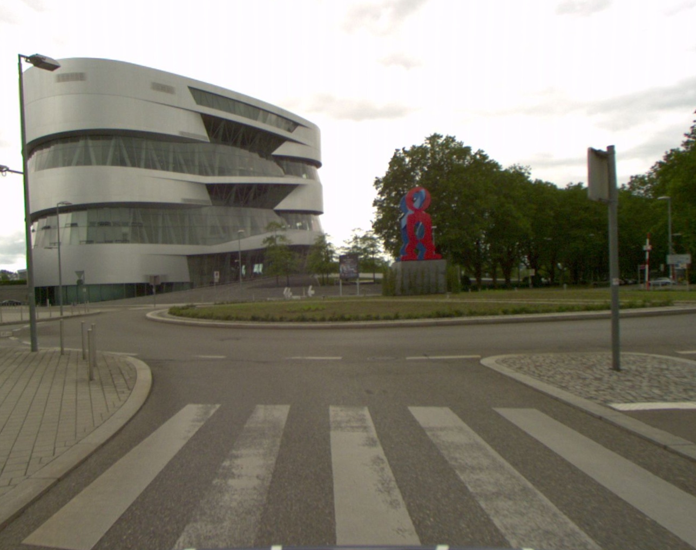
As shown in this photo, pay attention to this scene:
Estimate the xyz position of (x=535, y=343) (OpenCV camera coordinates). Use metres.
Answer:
(4.45, 1.72, 12.83)

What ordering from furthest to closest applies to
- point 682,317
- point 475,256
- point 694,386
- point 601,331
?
point 475,256, point 682,317, point 601,331, point 694,386

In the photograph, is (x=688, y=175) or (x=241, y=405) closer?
(x=241, y=405)

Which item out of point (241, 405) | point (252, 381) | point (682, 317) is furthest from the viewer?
point (682, 317)

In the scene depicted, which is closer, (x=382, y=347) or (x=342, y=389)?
(x=342, y=389)

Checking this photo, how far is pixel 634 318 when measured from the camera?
17.7 metres

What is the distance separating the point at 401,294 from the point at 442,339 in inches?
707

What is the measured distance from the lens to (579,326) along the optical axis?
16035mm

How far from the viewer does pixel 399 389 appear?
7.93m

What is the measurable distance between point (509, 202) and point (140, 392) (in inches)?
3024

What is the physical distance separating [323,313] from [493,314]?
745 cm

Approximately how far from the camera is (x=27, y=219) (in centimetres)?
1229

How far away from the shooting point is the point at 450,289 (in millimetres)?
35440

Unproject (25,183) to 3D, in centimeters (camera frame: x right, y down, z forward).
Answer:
(-890, -250, 1244)

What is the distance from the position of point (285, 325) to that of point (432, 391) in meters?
12.2

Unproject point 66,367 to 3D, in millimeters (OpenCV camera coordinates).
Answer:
(-6454, 2104, 10273)

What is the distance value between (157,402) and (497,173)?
8129 cm

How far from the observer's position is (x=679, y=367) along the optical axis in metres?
9.46

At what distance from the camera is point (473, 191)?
73654 millimetres

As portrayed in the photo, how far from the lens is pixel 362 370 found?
9772 millimetres

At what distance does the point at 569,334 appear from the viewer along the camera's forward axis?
14.3 metres

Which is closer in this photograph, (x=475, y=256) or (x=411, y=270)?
(x=411, y=270)

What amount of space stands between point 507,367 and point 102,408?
280 inches
